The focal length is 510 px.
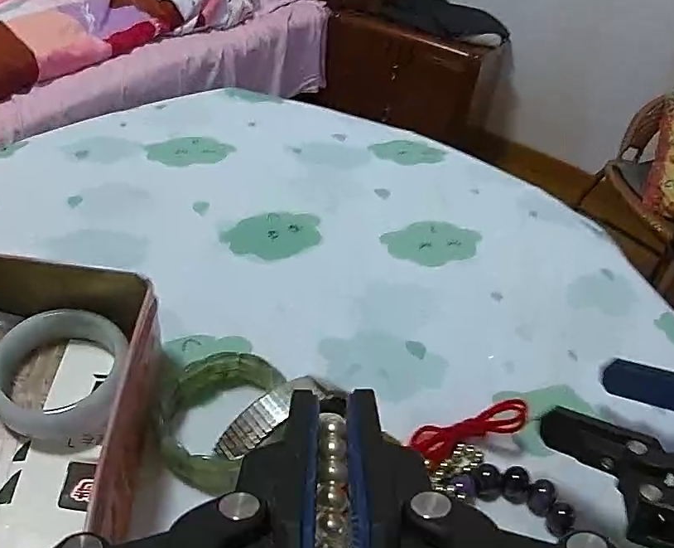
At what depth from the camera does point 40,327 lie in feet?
0.71

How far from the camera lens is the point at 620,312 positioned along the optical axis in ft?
0.99

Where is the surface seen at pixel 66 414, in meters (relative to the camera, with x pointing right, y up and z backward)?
(-0.110, -0.057, -0.181)

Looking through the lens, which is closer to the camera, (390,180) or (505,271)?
(505,271)

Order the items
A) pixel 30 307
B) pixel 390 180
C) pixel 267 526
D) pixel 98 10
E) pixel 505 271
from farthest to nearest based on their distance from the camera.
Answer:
pixel 98 10 → pixel 390 180 → pixel 505 271 → pixel 30 307 → pixel 267 526

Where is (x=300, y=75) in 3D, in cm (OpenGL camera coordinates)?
(-11.1, 62.4, -151.5)

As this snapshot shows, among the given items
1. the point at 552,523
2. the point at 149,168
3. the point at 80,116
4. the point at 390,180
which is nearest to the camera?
the point at 552,523

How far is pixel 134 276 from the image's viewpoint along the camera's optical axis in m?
0.21

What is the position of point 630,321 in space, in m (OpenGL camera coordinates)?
(0.194, -0.031, -0.297)

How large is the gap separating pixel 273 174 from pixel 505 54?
1.65 meters

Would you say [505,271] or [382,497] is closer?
[382,497]

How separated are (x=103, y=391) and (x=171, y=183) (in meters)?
0.19

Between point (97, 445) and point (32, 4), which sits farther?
point (32, 4)

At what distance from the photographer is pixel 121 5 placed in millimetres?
1048

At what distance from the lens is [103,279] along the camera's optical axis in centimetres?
21.6

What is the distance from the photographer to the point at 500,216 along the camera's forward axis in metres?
0.37

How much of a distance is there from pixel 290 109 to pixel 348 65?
125.4 centimetres

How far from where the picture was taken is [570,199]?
1764 millimetres

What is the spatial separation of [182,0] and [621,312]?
126.3 centimetres

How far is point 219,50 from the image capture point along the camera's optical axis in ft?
3.83

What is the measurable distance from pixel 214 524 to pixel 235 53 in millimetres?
1310

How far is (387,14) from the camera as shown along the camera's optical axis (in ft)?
5.06

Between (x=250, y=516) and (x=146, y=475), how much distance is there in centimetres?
13.7
